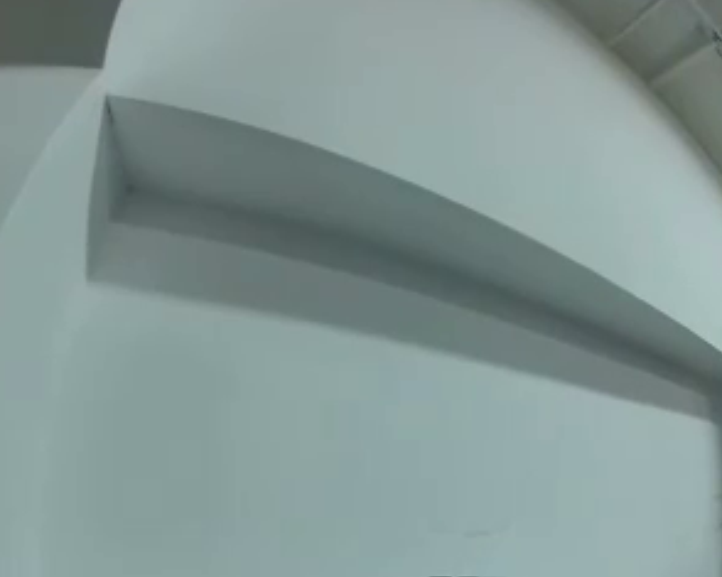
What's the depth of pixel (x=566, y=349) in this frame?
67.5 centimeters

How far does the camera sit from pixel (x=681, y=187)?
104.3 centimeters

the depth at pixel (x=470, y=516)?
45.5 centimeters

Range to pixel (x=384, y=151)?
47.4 centimeters

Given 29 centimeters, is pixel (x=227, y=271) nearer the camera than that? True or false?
false

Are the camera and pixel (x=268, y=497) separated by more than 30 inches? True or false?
false

